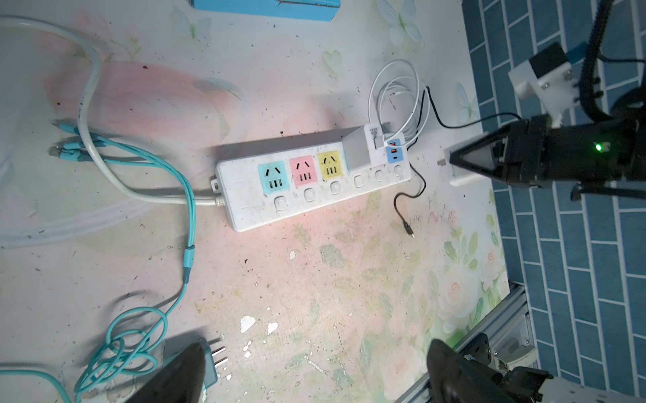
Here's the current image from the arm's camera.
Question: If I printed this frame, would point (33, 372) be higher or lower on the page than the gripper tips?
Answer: lower

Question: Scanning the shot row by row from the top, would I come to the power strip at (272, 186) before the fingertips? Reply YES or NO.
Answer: YES

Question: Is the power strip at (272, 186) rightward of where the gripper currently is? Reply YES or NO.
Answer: NO

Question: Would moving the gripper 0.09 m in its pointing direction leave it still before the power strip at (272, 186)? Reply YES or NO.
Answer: YES

